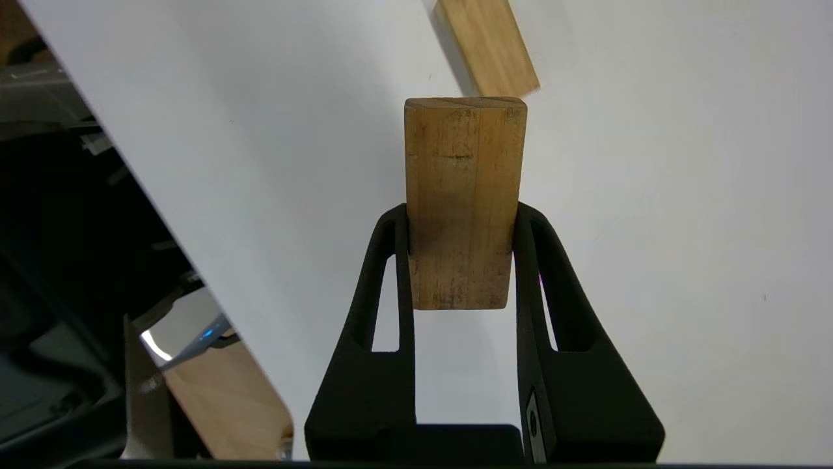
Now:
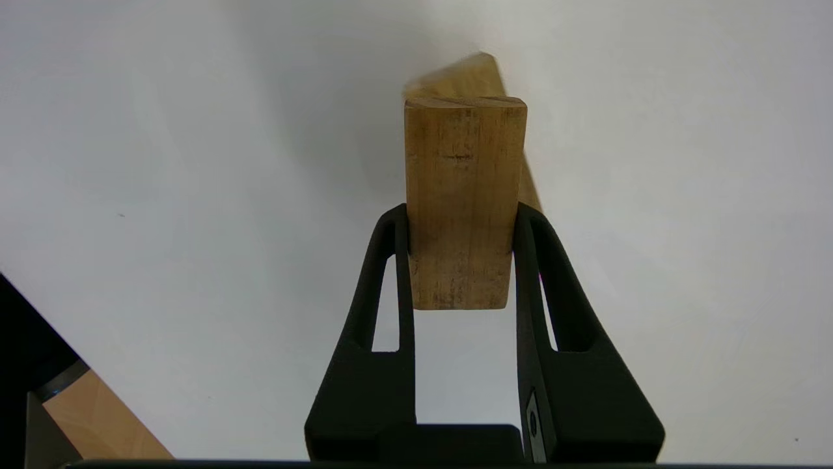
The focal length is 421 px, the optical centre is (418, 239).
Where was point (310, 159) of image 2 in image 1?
[360, 91]
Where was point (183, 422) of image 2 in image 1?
[256, 331]
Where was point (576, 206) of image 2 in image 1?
[560, 113]
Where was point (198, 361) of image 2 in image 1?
[271, 271]
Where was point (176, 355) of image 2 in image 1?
[252, 267]
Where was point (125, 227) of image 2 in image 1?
[219, 154]
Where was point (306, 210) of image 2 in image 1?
[358, 132]
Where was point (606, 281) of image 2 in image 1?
[591, 174]
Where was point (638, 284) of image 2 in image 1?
[616, 176]
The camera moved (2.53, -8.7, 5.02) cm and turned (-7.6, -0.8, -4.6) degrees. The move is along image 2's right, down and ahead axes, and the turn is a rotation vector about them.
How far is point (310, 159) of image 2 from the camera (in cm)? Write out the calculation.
Same point in image 1: (360, 91)
Lens distortion: small
Corrected for the turn = (360, 91) rotated by (7.6, 0.8, 4.6) degrees = (378, 21)
Disparity in y = 21 - 159 = -138 px
Pixels from centre = 21 - 239 = -218 px
Depth = (focal length · move down - pixels from centre · move ahead) / disparity = (421 · (-8.7) - (-218) · 5.02) / (-138) = (-3662.7 - (-1094.36)) / (-138) = -2568.34 / (-138) = 18.6 cm
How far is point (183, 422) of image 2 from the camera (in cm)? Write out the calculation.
Same point in image 1: (256, 331)
Lens distortion: small
Corrected for the turn = (256, 331) rotated by (7.6, 0.8, 4.6) degrees = (261, 261)
Disparity in y = 261 - 422 = -161 px
Pixels from centre = 261 - 239 = 22 px
Depth = (focal length · move down - pixels from centre · move ahead) / disparity = (421 · (-8.7) - 22 · 5.02) / (-161) = (-3662.7 - 110.44) / (-161) = -3773.14 / (-161) = 23.4 cm
